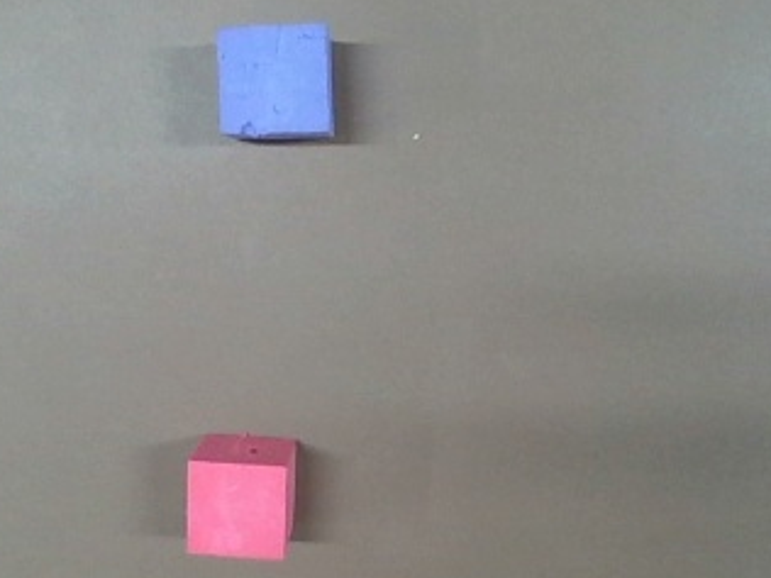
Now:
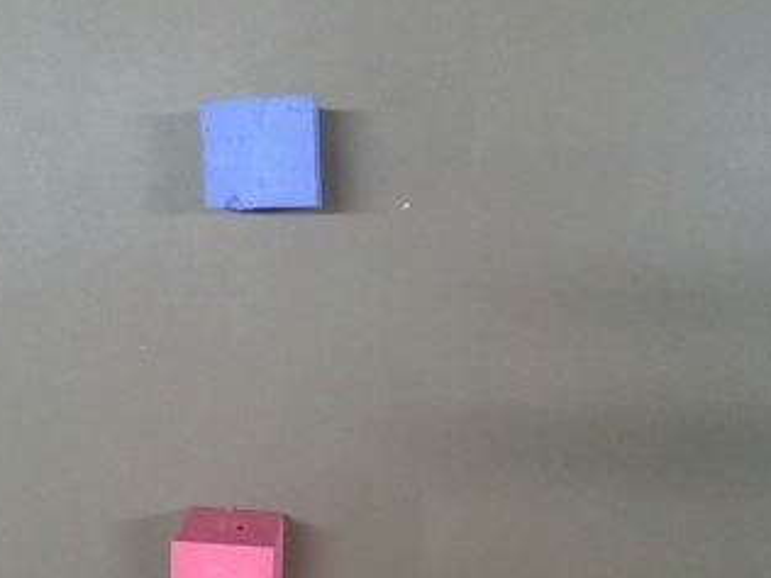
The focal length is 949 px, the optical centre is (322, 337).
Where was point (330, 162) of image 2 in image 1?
[342, 92]
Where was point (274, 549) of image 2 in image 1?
[287, 470]
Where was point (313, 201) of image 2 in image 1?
[326, 128]
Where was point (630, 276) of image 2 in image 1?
[635, 205]
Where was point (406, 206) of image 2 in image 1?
[416, 136]
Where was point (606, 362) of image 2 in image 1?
[610, 289]
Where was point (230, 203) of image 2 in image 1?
[245, 130]
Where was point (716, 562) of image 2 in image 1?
[716, 486]
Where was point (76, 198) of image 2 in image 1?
[95, 130]
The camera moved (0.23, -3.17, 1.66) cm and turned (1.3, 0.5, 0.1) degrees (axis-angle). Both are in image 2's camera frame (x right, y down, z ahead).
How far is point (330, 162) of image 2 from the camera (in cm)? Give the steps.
Match in image 1: (342, 92)
Lens distortion: small
Without the rotation = (342, 92) rotated by (-1.3, -0.5, -0.1) degrees = (333, 115)
Shift in y = 115 - 162 = -47 px
Pixels from centre = 115 - 337 = -222 px
Depth = (focal length * move down - pixels from centre * move ahead) / shift = (949 * (-3.17) - (-222) * 1.66) / (-47) = (-3008.33 - (-368.52)) / (-47) = -2639.81 / (-47) = 56.2 cm
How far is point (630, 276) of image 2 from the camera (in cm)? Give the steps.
Match in image 1: (635, 205)
Lens distortion: small
Without the rotation = (635, 205) rotated by (-1.3, -0.5, -0.1) degrees = (625, 227)
Shift in y = 227 - 276 = -49 px
Pixels from centre = 227 - 337 = -110 px
Depth = (focal length * move down - pixels from centre * move ahead) / shift = (949 * (-3.17) - (-110) * 1.66) / (-49) = (-3008.33 - (-182.6)) / (-49) = -2825.73 / (-49) = 57.7 cm
